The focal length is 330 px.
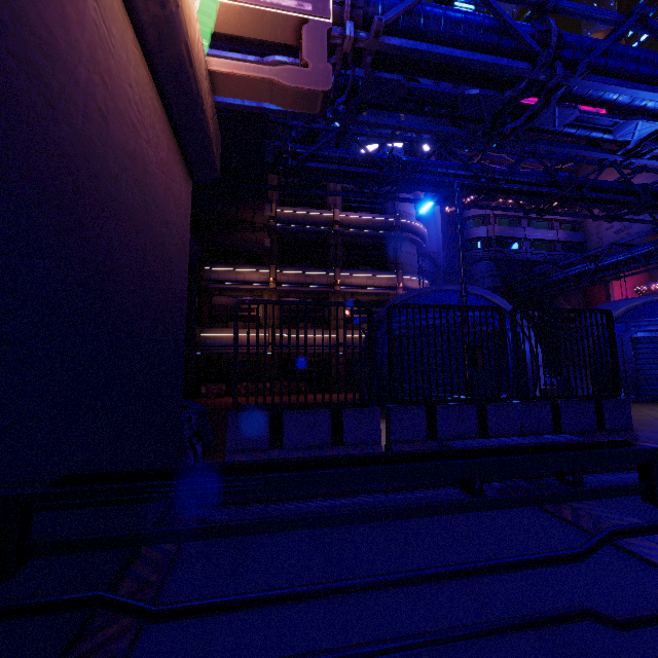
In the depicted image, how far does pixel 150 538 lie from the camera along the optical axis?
3.60ft

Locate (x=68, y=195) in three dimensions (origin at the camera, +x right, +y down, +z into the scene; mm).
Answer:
(-1595, -815, 2014)

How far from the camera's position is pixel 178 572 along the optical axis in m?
2.90

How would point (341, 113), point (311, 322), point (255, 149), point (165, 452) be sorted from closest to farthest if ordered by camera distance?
point (165, 452) < point (341, 113) < point (255, 149) < point (311, 322)

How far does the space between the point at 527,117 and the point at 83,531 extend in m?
13.0

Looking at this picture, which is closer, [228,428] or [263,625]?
[263,625]

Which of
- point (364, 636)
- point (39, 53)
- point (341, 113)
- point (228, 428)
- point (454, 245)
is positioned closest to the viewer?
point (39, 53)

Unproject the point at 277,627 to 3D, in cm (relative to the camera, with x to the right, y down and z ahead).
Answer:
(-36, 205, 226)

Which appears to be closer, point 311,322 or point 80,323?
point 80,323

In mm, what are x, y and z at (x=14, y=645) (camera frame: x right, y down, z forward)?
(-1548, 1558, 1621)

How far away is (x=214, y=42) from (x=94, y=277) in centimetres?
802

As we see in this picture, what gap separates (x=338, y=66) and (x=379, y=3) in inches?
54.5

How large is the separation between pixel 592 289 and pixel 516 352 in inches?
1583

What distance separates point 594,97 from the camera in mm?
8906

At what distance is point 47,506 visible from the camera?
1.01 m

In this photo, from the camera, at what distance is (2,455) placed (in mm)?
1531

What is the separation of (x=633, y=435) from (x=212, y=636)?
7933mm

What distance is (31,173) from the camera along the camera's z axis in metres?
1.70

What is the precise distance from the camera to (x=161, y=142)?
12.4ft

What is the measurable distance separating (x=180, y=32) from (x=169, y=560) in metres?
5.06

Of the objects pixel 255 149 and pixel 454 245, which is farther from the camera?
pixel 454 245

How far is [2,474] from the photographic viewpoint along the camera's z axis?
1.53 meters

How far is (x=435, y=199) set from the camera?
817cm
